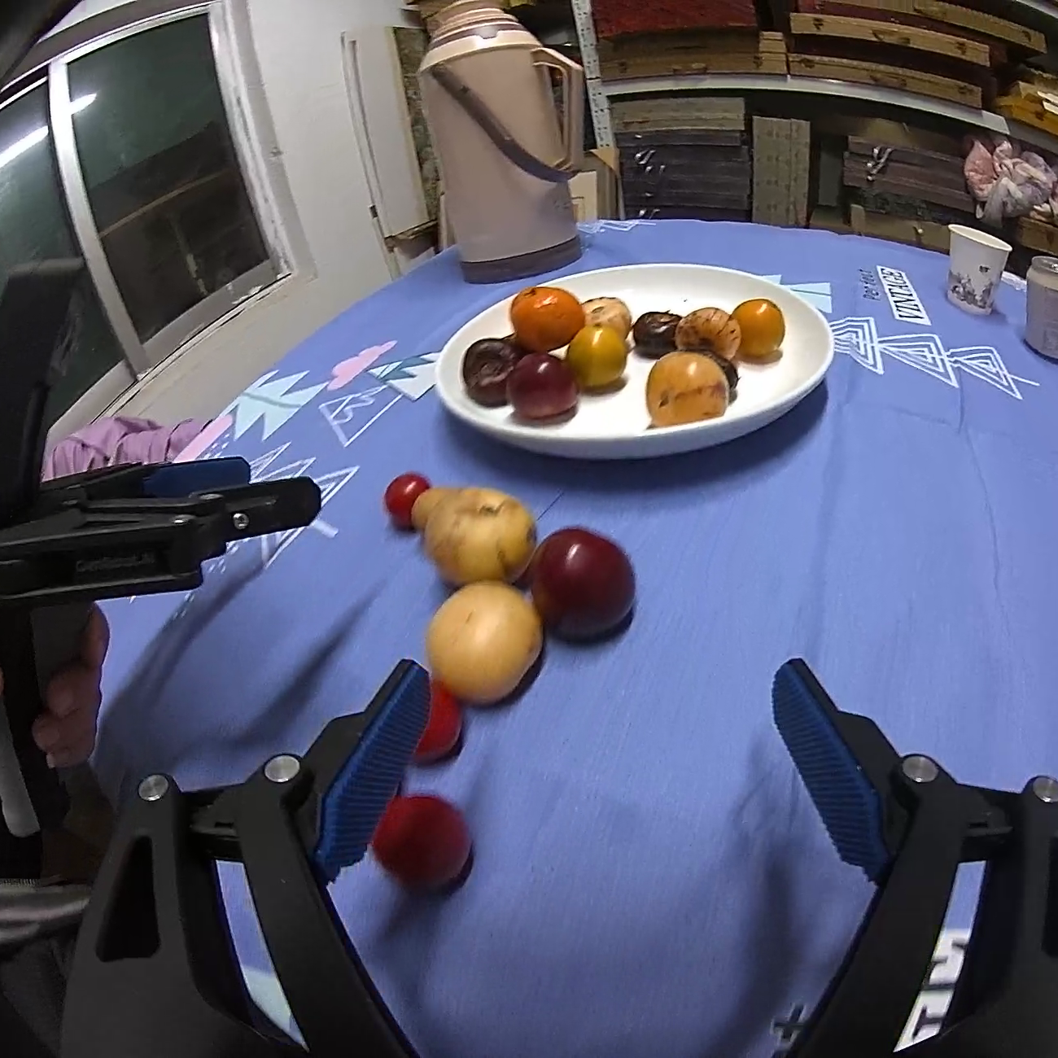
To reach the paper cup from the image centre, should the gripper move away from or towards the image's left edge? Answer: away from
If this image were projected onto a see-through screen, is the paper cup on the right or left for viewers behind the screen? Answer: left
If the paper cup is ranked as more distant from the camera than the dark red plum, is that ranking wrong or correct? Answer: correct
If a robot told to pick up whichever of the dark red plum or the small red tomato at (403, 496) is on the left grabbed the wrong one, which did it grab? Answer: the dark red plum
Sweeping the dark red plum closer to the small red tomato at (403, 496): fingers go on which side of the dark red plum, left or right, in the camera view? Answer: right
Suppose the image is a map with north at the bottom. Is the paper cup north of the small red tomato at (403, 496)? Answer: no
